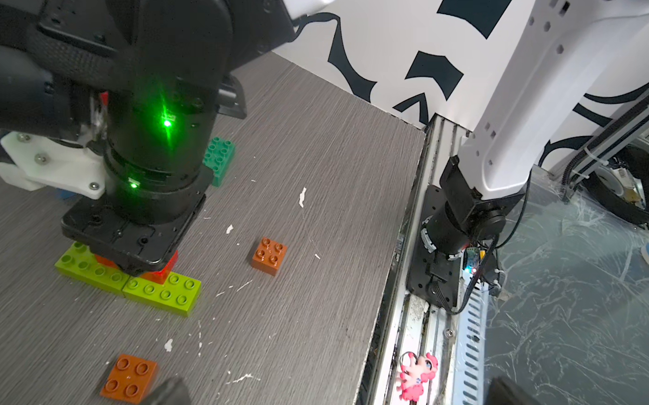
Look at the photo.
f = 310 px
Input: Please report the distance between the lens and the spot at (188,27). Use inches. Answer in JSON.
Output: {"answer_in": 5.0}
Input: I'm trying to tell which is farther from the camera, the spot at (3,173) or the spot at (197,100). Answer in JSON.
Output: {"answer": "spot at (3,173)"}
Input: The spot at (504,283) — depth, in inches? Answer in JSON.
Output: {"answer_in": 18.1}
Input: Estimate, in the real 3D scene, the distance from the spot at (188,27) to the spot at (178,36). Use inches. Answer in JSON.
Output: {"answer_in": 0.2}
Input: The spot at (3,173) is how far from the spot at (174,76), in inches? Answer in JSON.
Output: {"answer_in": 7.5}
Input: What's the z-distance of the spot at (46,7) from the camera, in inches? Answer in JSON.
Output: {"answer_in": 5.5}
